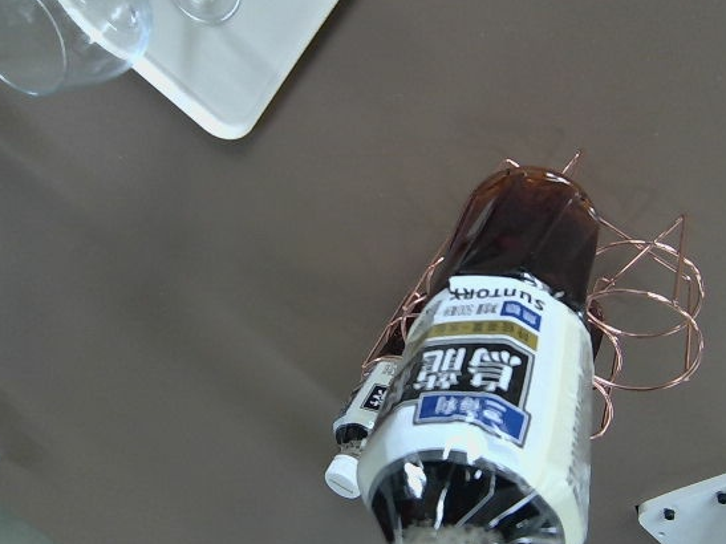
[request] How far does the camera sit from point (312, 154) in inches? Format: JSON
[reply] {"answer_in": 21.4}
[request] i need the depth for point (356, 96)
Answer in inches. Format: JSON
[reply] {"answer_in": 19.7}
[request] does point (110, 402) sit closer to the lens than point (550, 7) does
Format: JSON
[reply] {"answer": false}
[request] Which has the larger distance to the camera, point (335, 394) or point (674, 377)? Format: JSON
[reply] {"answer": "point (335, 394)"}
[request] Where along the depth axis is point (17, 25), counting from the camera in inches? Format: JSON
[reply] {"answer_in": 13.1}
